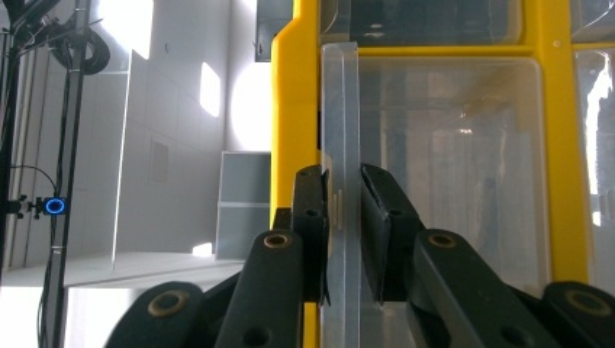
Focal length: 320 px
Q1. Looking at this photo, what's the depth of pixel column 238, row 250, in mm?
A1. It's about 1990 millimetres away.

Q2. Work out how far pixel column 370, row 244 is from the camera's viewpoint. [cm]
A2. That's 8.4 centimetres.

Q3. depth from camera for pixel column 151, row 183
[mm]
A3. The depth is 2610 millimetres.

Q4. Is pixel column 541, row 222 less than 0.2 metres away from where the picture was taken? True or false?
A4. true

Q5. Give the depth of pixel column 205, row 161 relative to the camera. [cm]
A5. It's roughly 343.3 centimetres from the lens.

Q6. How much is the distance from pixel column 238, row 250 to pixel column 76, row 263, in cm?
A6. It comes to 92.3 centimetres.

